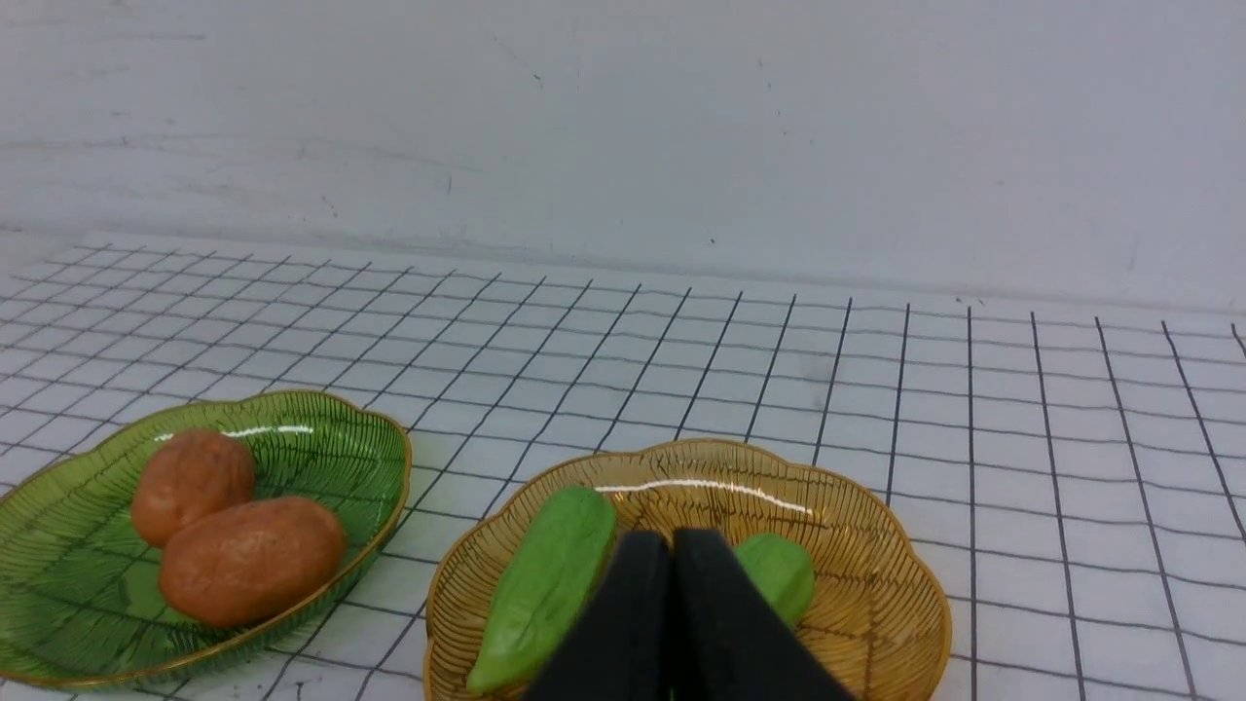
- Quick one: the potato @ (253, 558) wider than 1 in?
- Yes
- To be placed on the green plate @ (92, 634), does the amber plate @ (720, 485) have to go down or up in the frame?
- Down
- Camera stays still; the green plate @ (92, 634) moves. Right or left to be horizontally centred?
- Right
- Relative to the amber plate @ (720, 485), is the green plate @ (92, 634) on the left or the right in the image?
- Left
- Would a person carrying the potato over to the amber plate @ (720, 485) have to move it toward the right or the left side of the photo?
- Right
